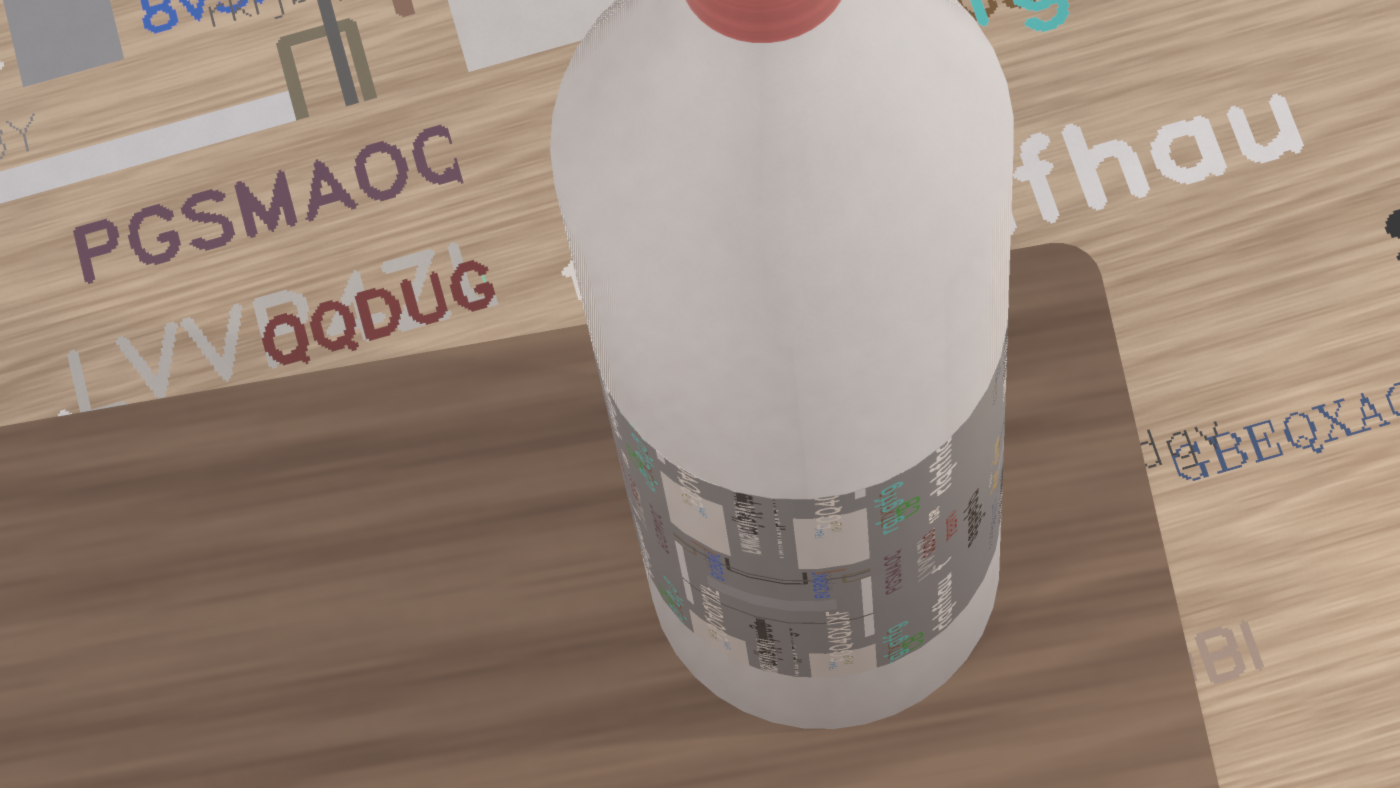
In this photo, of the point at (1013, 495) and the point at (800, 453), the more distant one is the point at (1013, 495).
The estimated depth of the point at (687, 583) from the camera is 789 mm.
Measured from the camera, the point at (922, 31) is 629 mm away.
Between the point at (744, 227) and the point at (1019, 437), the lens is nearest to the point at (744, 227).
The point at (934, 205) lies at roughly 634 mm from the camera.
